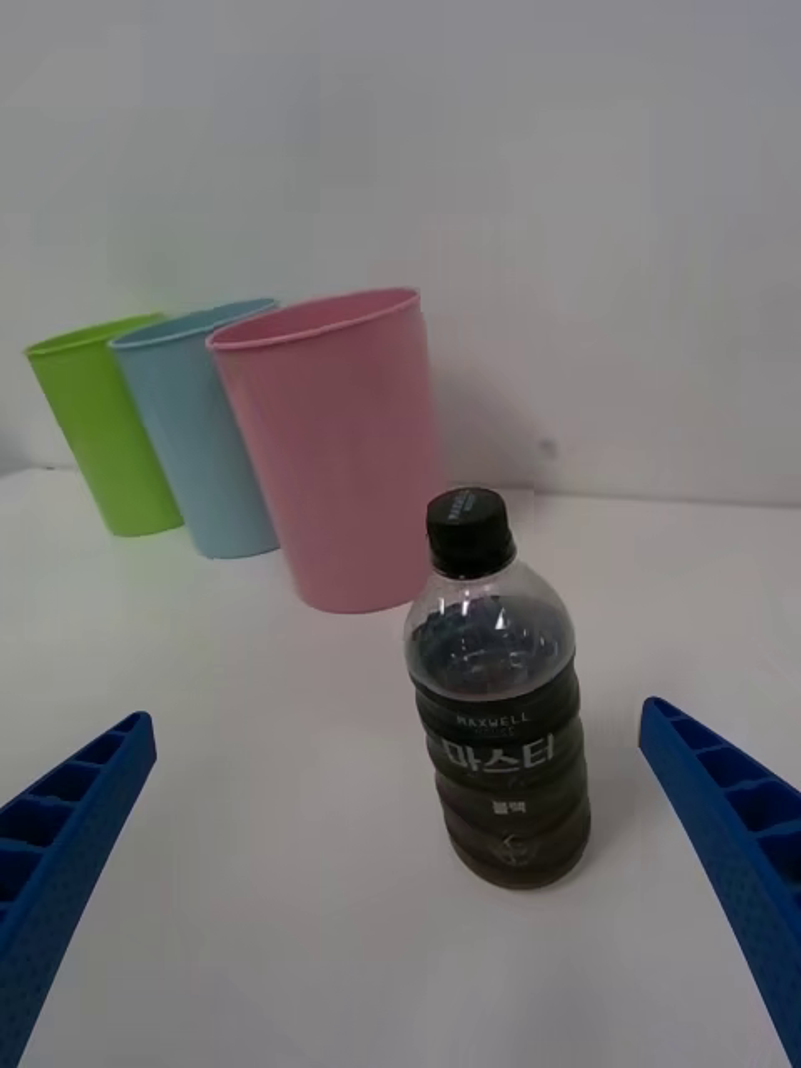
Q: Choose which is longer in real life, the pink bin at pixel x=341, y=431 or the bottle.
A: pink bin
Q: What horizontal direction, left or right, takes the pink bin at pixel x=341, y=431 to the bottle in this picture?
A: right
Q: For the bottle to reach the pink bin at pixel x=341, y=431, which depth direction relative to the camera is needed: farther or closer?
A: farther
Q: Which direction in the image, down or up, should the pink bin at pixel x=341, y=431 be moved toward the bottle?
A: down
